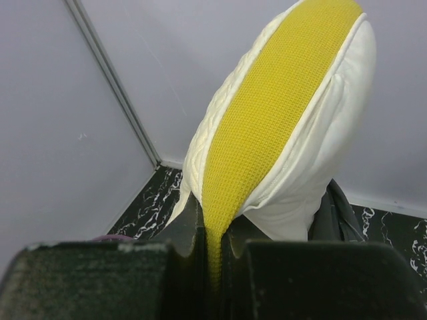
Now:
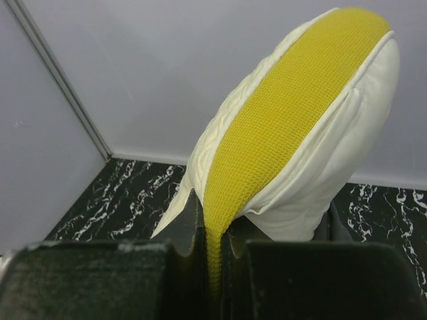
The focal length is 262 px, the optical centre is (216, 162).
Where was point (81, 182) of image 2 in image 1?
[132, 188]
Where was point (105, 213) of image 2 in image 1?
[155, 223]
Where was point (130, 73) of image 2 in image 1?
[186, 91]
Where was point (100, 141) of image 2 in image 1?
[151, 149]
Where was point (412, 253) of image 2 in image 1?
out of view
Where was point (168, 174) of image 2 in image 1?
hidden
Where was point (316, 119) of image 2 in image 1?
moved
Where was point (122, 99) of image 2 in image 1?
[176, 113]
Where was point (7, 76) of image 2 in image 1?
[74, 93]
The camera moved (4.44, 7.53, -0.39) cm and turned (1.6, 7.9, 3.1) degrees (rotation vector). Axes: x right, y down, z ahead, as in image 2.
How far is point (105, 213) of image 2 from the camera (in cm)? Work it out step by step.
Match in image 1: (155, 223)
Lens distortion: small
Corrected for the turn = (155, 223) rotated by (-1.6, -7.9, -3.1) degrees = (119, 238)
Disparity in y = 238 - 213 = 25 px
Pixels from centre = 238 - 162 = 76 px
Depth = (focal length * move down - pixels from centre * move ahead) / disparity = (262 * 7.53 - 76 * (-0.39)) / 25 = (1972.86 - (-29.64)) / 25 = 2002.5 / 25 = 80.1 cm
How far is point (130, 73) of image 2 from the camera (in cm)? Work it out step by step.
Match in image 1: (186, 91)
Lens distortion: small
Corrected for the turn = (186, 91) rotated by (-1.6, -7.9, -3.1) degrees = (145, 100)
Disparity in y = 100 - 73 = 27 px
Pixels from centre = 100 - 162 = -62 px
Depth = (focal length * move down - pixels from centre * move ahead) / disparity = (262 * 7.53 - (-62) * (-0.39)) / 27 = (1972.86 - 24.18) / 27 = 1948.68 / 27 = 72.2 cm
